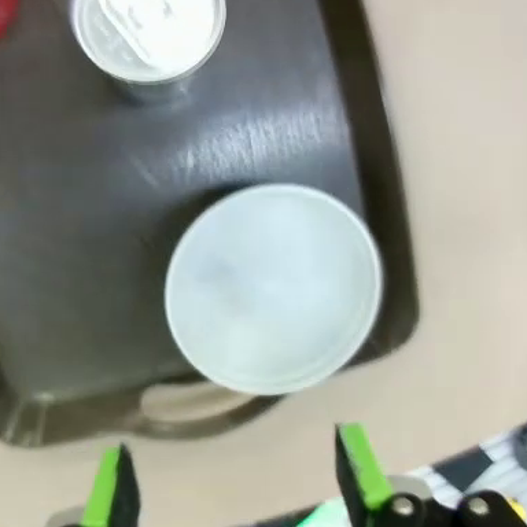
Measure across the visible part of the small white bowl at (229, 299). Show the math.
Physical size: about 12.4 cm
Edges: (273, 184), (273, 394)
Apparent size = 394 - 184 = 210 px
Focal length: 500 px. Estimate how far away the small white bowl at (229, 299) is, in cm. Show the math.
Depth = focal length * physical size / apparent size = 500 * 12.4 / 210 = 29.5 cm
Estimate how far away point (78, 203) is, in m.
0.286
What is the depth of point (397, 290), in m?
0.310
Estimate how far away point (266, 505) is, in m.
0.371
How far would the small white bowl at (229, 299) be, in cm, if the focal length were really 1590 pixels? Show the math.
Depth = focal length * physical size / apparent size = 1590 * 12.4 / 210 = 93.9 cm
